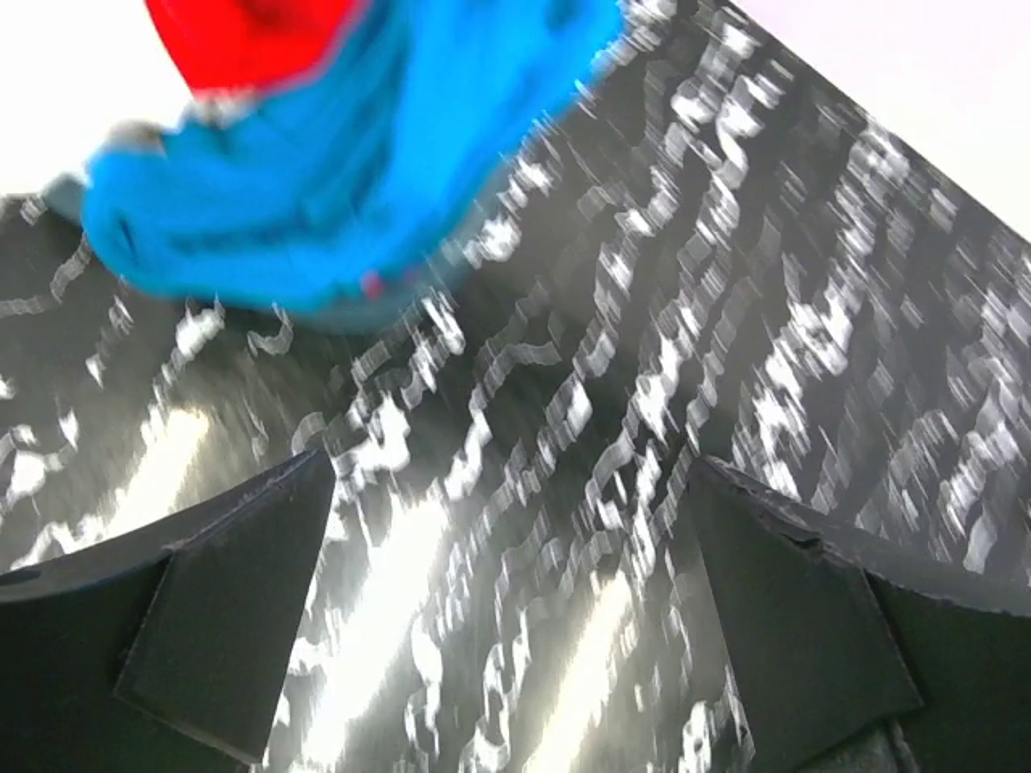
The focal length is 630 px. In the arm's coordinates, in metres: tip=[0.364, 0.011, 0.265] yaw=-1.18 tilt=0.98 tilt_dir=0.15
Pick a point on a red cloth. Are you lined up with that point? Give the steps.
Red cloth: pixel (227, 44)
Where the gripper would land if lowered vertically: (372, 449)
Offset right in the picture ≈ -0.077 m
Offset up in the picture ≈ 0.151 m
Picture right, in the arm's axes = (cos(yaw), sin(yaw)) = (cos(-1.18), sin(-1.18)) = (0.381, -0.925)
Picture up, in the arm's axes = (-sin(yaw), cos(yaw)) = (0.925, 0.381)
Move = offset right × picture right + offset up × picture up = -0.077 × (0.381, -0.925) + 0.151 × (0.925, 0.381) = (0.110, 0.129) m
Goal = tip + move = (0.364, 0.011) + (0.110, 0.129) = (0.474, 0.140) m
Length of the move = √(0.110² + 0.129²) = 0.170 m
Lined up (within 0.02 m)? 0.170 ≥ 0.02, so no
